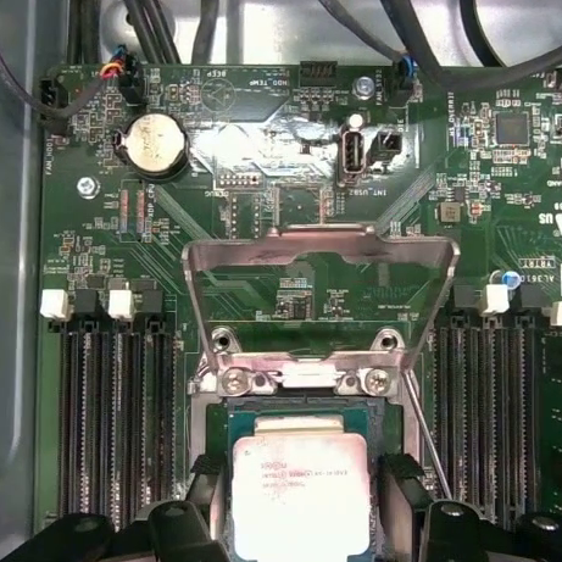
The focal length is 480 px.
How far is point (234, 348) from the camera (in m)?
0.163
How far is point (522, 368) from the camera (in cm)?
15.9
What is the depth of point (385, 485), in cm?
13.7
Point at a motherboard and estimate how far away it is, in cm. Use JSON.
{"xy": [539, 176], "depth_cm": 16.7}
